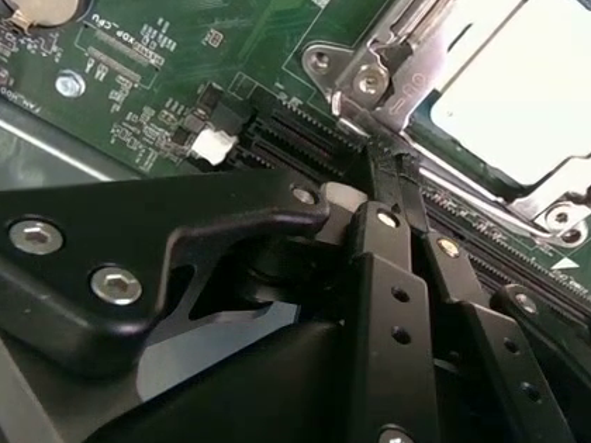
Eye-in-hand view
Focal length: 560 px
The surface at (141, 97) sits 15.7 cm from the camera.
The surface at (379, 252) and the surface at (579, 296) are 10.8 cm apart.
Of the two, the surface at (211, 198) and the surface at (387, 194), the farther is the surface at (387, 194).
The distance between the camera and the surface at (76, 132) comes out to 16.7 cm.
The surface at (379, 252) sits 10.5 cm from the camera.
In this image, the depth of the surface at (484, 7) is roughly 12.2 cm.
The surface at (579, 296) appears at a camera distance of 17.8 cm.
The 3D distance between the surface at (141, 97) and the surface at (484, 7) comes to 9.3 cm.
